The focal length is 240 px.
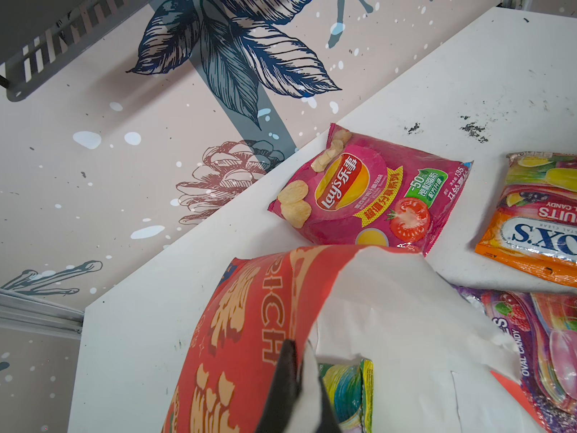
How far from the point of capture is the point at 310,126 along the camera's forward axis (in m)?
0.536

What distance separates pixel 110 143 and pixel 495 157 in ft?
1.991

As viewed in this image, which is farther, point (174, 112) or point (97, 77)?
point (174, 112)

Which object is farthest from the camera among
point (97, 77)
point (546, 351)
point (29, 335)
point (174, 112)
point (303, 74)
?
point (29, 335)

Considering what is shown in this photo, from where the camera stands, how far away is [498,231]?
284 millimetres

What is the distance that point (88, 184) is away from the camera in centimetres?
43.5

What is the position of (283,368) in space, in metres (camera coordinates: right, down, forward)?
(-0.002, 0.045, 0.078)

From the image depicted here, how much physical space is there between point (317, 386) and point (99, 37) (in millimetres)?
297

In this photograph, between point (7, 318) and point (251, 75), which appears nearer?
point (251, 75)

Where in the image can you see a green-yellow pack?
(347, 390)

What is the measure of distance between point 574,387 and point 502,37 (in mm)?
556

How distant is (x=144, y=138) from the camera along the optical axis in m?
0.427

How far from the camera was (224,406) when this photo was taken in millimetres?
112

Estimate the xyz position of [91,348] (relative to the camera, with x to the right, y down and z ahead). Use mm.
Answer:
(-390, 244, 500)

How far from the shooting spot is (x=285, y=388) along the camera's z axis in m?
0.070

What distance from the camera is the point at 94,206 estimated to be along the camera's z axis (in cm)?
46.2

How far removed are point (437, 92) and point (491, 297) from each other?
1.223ft

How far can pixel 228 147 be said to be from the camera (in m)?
0.495
